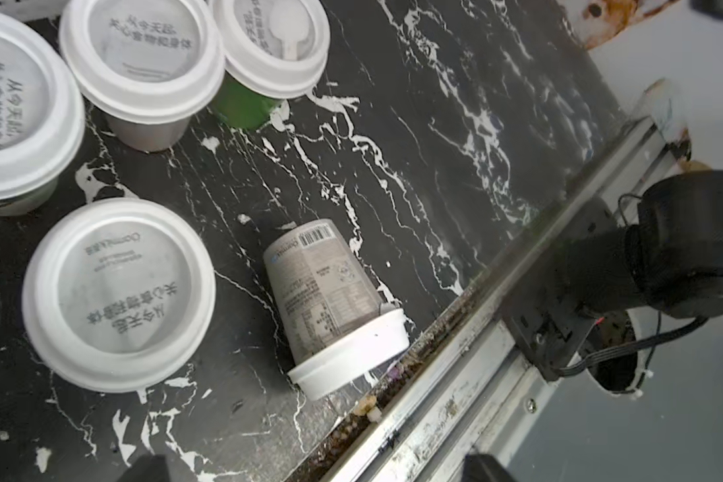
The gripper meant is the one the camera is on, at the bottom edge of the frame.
- the yogurt lid seen at x=119, y=274 lateral offset from jaws: left: 80 millimetres
- Cam-frame end effector up/down to face the cup lid seen at x=269, y=10: up
- required lateral move for the cup lid seen at x=269, y=10: left
- camera depth of the cup lid seen at x=269, y=10: 244 millimetres
- gripper advance needed to reach the yogurt lid seen at x=119, y=274: 88 millimetres
